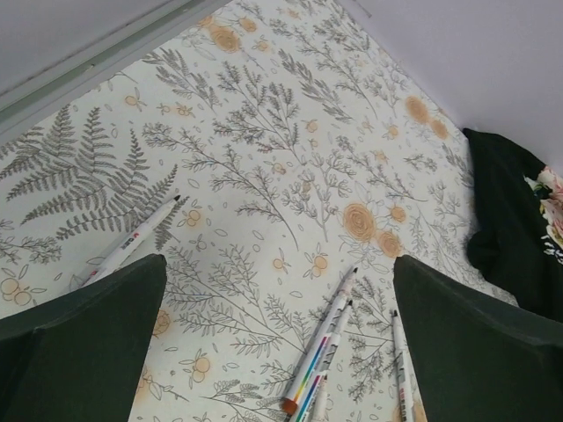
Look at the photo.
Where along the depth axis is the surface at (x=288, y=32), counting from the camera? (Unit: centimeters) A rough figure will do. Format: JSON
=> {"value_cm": 42}
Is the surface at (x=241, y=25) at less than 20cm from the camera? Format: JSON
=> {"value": false}
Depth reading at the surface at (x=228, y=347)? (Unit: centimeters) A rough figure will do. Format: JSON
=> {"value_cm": 27}
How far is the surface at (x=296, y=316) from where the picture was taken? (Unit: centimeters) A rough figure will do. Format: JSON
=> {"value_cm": 31}
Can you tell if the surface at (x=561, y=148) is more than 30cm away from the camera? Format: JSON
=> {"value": true}
